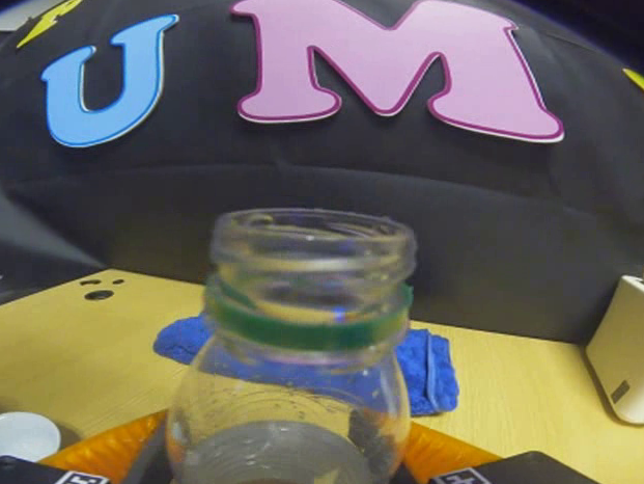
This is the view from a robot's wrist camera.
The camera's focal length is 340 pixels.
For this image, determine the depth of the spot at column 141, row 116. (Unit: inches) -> 18.9 inches.
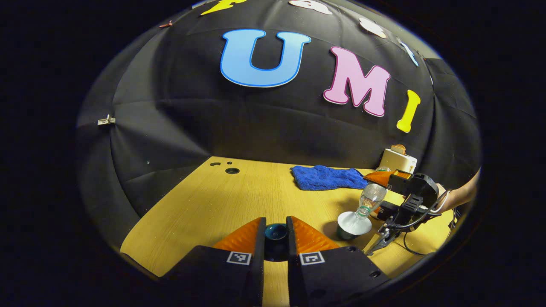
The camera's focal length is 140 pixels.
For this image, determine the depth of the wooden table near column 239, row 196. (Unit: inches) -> 13.9 inches.
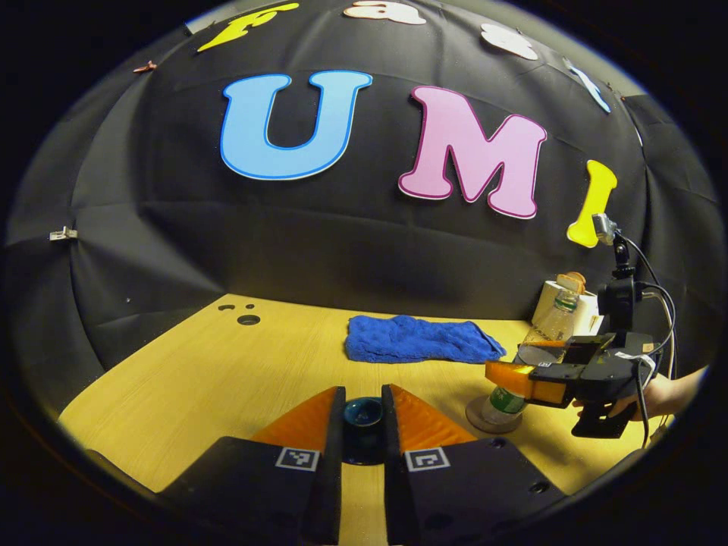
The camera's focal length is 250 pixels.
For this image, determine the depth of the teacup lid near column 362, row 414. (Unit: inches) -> 4.4 inches.
